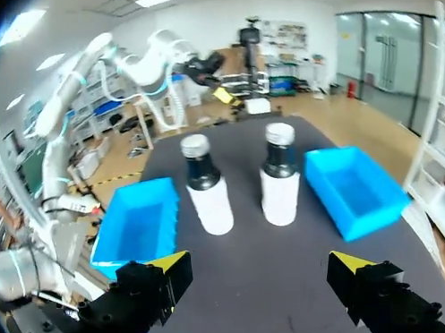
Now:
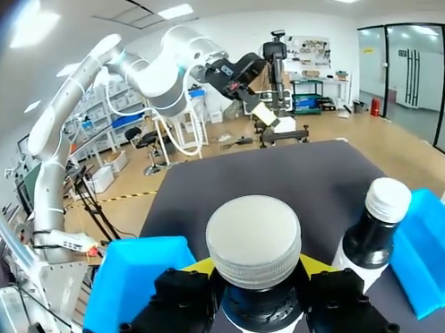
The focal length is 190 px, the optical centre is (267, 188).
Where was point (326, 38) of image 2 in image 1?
[303, 22]
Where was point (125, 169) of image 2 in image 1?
[109, 155]
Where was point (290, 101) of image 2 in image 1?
[265, 83]
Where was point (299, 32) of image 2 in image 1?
[276, 17]
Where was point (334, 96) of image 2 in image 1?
[310, 78]
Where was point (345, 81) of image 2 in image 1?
[321, 65]
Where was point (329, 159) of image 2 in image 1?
hidden
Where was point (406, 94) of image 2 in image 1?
[381, 78]
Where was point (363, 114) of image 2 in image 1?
[339, 96]
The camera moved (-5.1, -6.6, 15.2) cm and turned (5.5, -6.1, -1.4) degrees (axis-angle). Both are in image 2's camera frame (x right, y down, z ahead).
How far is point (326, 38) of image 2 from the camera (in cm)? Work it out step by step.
In image 1: (303, 22)
Lens distortion: too large to triangulate
Estimated depth ~ 337.3 cm
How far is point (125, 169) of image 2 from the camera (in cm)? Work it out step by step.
In image 1: (109, 155)
Lens distortion: too large to triangulate
Estimated depth ~ 239.7 cm
